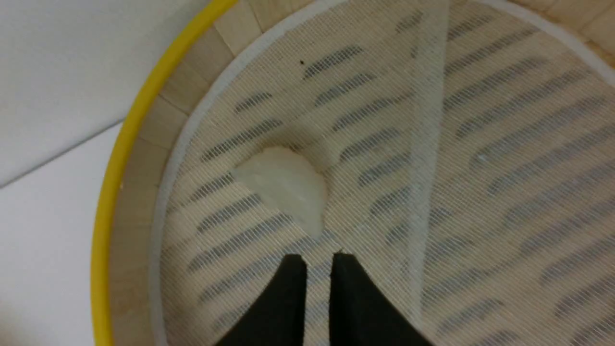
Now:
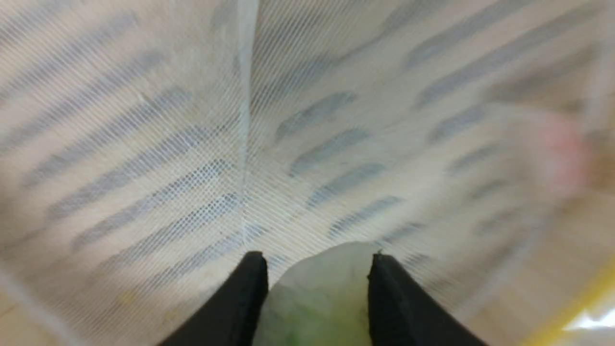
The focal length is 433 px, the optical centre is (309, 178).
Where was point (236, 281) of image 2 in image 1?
on the gripper
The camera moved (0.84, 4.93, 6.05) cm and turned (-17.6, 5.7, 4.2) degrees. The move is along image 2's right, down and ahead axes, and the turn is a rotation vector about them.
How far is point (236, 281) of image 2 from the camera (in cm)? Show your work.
Same point in image 1: it moves with the camera, so can't triangulate
Depth by eye ≈ 9.6 cm
